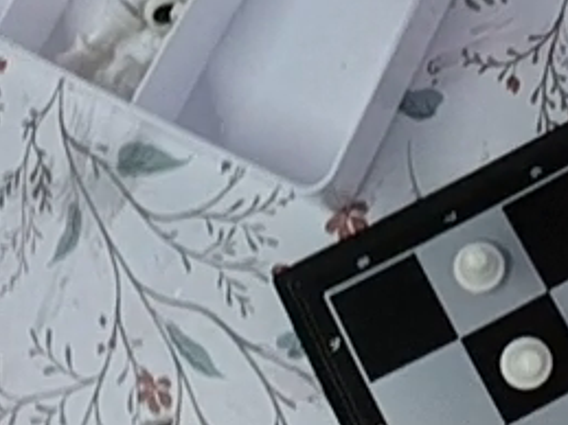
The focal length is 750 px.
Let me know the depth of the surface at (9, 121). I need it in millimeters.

316 millimeters

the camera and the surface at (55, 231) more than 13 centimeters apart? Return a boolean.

true

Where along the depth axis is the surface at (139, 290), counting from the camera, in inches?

11.1 inches

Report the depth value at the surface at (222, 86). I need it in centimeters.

28.7 centimeters

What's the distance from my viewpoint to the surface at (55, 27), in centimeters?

31.7 centimeters

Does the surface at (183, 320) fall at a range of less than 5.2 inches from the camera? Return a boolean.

false

